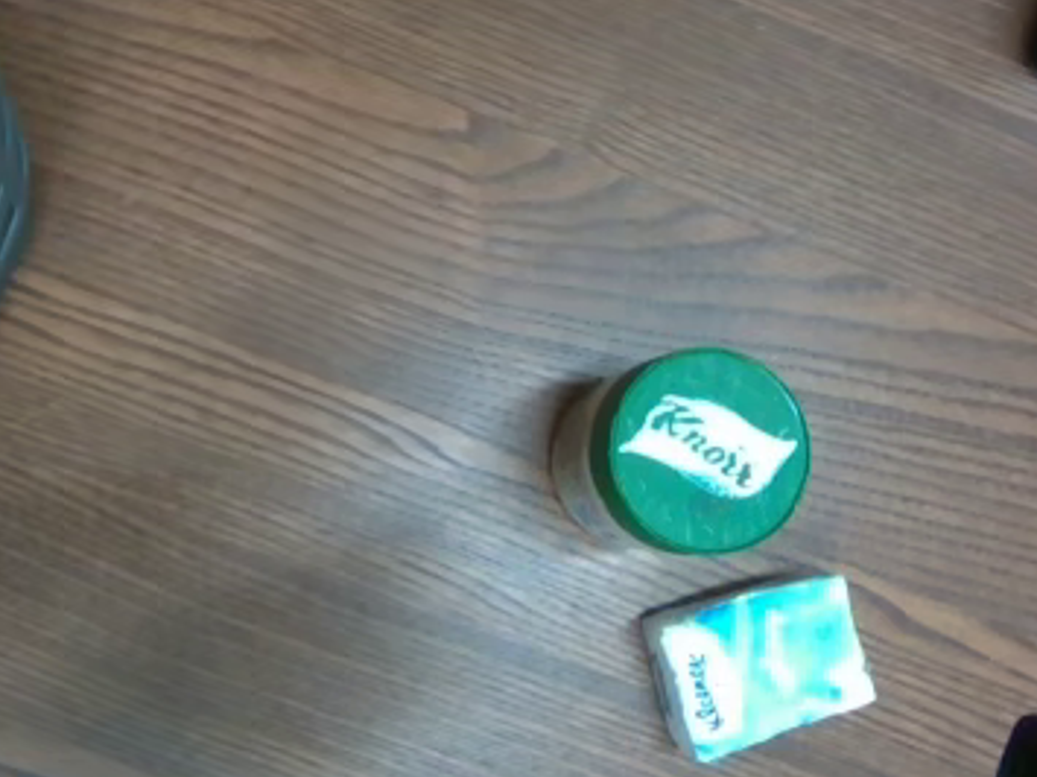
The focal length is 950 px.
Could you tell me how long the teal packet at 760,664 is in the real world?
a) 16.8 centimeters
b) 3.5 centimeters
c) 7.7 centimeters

c

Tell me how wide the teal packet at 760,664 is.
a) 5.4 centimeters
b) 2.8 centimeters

a

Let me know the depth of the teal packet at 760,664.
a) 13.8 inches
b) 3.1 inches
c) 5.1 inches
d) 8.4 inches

a

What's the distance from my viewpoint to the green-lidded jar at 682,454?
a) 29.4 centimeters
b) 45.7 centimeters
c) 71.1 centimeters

a

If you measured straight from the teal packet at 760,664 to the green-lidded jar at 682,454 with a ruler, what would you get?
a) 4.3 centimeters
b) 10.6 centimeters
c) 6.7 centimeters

b

